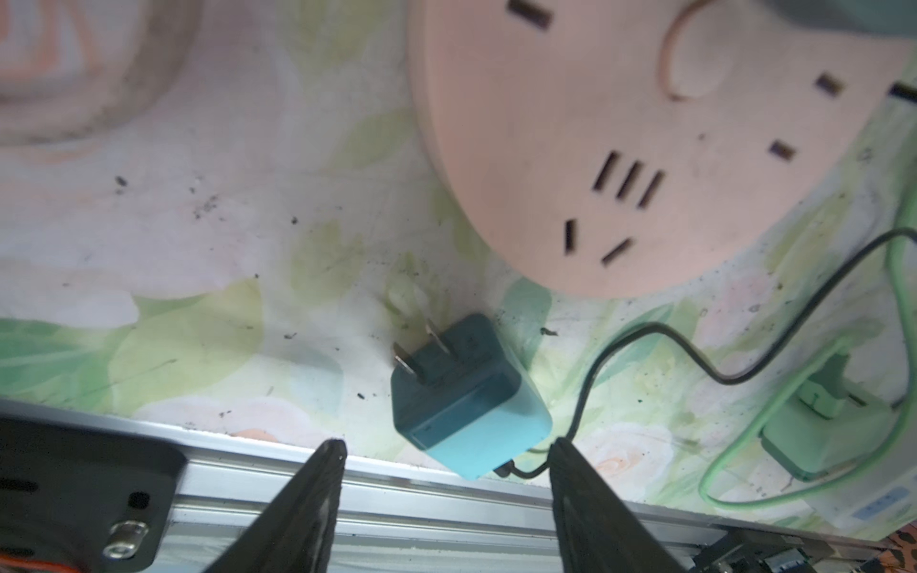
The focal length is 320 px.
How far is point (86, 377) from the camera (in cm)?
9.9
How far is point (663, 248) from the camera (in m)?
0.078
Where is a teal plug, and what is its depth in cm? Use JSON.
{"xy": [469, 412], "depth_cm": 9.8}
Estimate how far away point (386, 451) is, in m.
0.142
